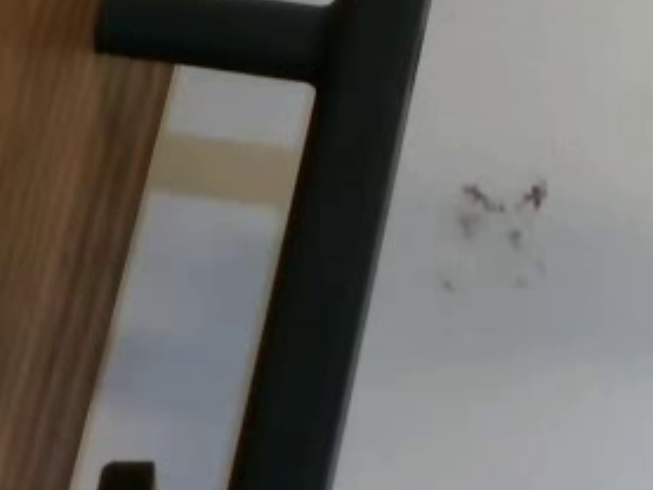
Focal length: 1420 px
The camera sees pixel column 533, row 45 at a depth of 31.2 centimeters.
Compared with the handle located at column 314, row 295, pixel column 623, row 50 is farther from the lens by 8.8 centimeters.
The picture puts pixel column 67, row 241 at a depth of 25.7 centimeters.
